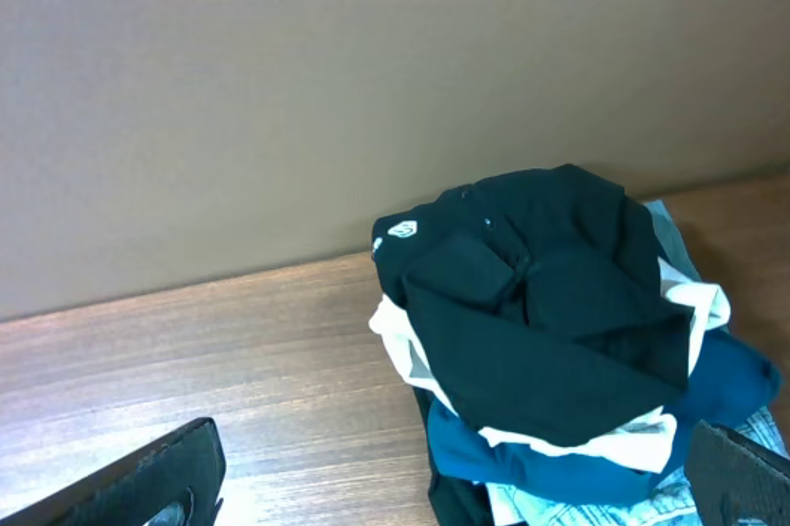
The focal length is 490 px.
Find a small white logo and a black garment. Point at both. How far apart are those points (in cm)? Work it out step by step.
Small white logo: pixel (404, 230), depth: about 37.1 cm
Black garment: pixel (520, 276), depth: about 33.4 cm
Offset across the image: about 9.1 cm
Depth offset = 37.1 - 33.4 = 3.7 cm
Distance = sqrt(offset across the image^2 + depth offset^2) = sqrt(9.1^2 + 3.7^2) = 9.8 cm
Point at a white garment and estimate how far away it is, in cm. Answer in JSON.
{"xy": [634, 446], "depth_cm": 29.7}
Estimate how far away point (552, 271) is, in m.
0.333
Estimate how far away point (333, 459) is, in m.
0.431
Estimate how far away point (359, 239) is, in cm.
54.6
